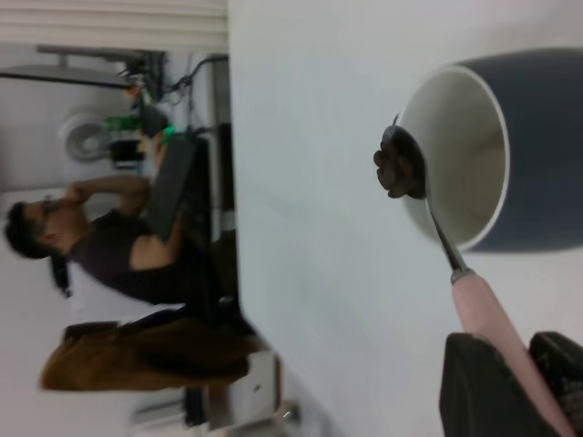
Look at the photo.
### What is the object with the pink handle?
A spoon

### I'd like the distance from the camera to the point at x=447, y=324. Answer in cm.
39.7 cm

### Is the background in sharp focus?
No, the background is blurry.

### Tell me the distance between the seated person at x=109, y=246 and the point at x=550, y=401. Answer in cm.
201.4 cm

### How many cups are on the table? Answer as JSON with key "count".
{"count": 1}

